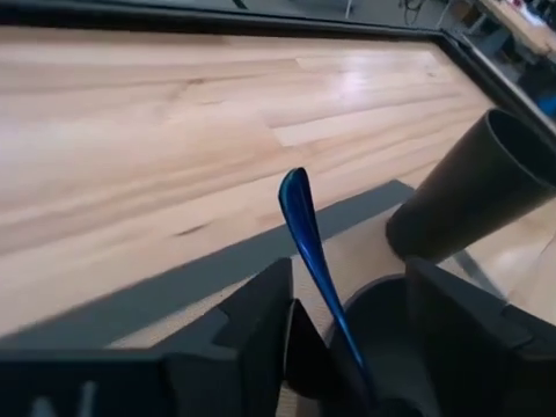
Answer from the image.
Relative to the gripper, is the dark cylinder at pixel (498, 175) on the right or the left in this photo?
right
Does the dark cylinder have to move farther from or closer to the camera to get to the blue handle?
closer
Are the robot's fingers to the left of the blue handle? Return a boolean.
False
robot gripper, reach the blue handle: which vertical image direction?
up
